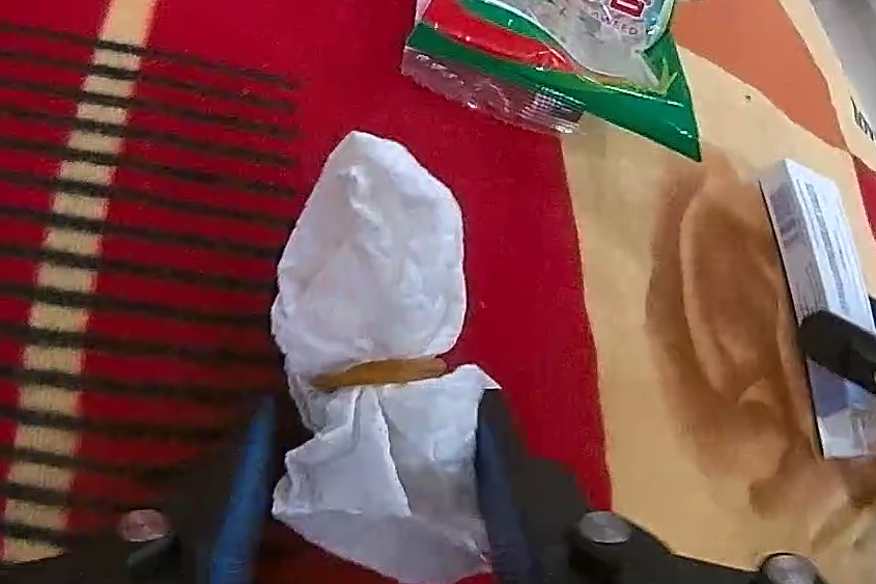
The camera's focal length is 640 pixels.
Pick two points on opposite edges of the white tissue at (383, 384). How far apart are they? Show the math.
Real size ≈ 7.6 cm
Opposite edges: (382, 139), (385, 573)
Size in pixels = √((385 − 382)² + (573 − 139)²) = 434 px
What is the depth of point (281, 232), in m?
0.144
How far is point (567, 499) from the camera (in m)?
0.084
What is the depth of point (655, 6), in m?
0.197
